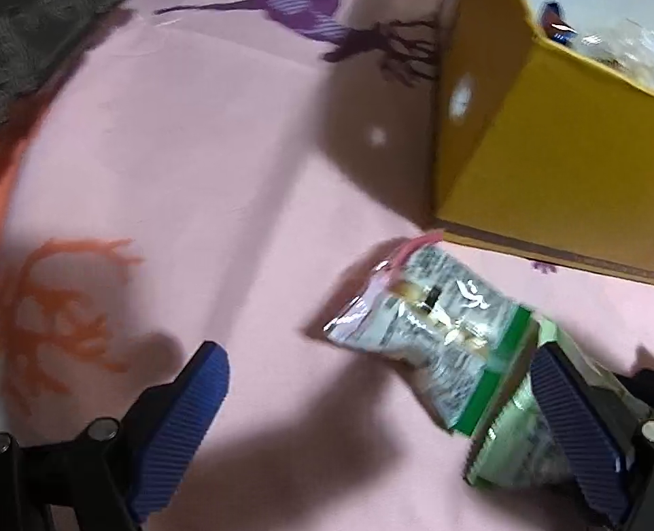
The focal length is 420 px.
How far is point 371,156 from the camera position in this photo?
8.64 inches

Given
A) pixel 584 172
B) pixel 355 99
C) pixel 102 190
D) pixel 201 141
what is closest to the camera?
pixel 584 172

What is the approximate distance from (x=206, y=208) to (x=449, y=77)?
0.146 meters

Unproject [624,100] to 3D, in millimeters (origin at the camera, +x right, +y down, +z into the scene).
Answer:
(93, -51, 100)

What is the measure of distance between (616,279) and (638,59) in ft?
0.420

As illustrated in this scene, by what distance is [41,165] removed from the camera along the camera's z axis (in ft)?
0.589

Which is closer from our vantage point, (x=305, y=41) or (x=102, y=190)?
(x=102, y=190)

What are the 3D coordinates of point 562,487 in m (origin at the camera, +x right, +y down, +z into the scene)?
(0.106, 0.108, 0.153)

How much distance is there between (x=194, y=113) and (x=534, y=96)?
0.183 metres

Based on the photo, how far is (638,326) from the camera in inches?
7.53

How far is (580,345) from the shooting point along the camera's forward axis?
0.185 m

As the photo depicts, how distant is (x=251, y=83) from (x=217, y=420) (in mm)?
188

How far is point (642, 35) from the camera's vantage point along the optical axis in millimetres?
130

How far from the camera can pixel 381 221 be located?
203 mm

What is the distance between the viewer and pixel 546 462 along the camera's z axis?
0.144m

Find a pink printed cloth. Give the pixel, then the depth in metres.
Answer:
(215, 179), 0.205 metres

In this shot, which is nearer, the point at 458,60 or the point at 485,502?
the point at 485,502

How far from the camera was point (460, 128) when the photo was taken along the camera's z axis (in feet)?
0.548
